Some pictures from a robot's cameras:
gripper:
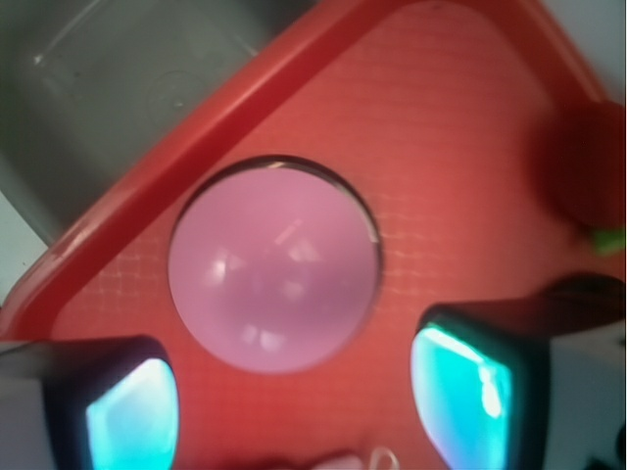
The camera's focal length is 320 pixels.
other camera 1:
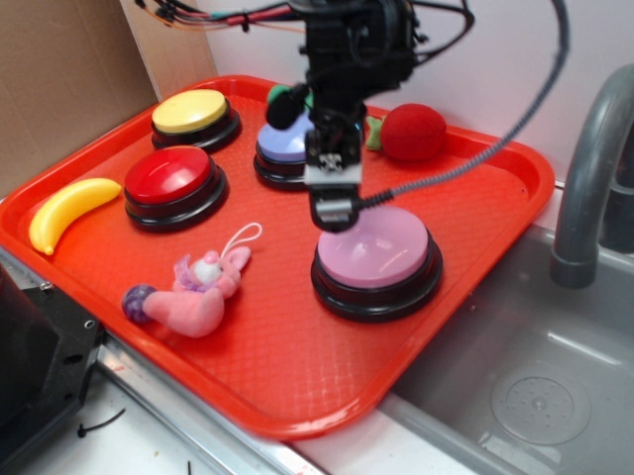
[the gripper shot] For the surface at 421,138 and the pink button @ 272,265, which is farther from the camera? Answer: surface at 421,138
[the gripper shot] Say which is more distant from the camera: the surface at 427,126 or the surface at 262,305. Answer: surface at 427,126
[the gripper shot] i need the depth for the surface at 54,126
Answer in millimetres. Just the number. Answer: 176
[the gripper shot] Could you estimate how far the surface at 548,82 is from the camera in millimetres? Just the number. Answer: 136
